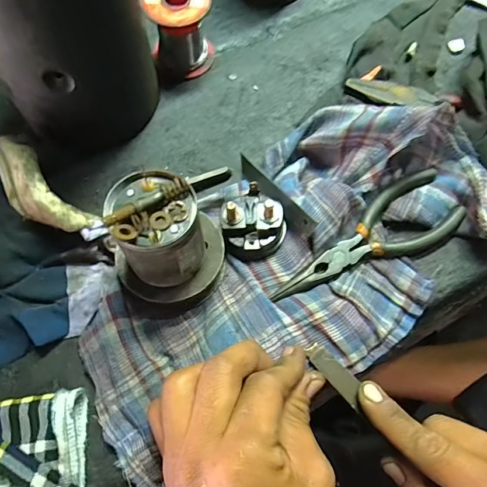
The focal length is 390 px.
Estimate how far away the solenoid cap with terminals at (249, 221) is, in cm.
27.0
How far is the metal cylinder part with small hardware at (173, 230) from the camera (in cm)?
24.1
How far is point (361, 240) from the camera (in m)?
0.268
